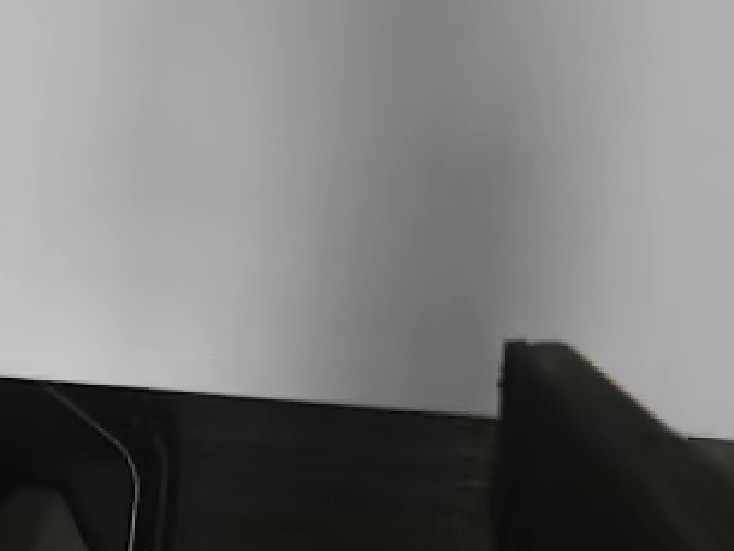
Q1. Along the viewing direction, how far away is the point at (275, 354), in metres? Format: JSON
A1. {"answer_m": 0.307}

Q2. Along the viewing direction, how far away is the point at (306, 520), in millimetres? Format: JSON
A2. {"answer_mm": 1128}

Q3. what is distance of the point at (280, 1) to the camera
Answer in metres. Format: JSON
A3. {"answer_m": 0.299}

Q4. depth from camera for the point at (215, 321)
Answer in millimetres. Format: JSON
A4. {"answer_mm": 305}

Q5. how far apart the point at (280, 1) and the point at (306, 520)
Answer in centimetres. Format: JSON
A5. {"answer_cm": 88.2}

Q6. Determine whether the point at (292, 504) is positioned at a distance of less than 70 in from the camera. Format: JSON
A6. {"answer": true}

